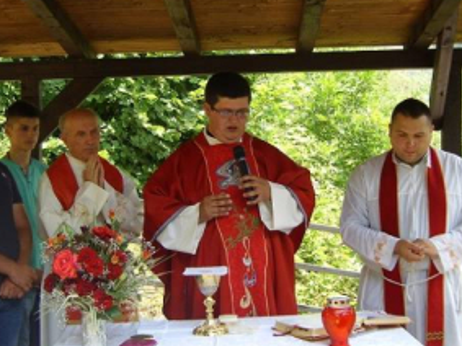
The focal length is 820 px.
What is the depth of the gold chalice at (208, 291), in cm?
347.1
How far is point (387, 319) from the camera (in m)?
3.506
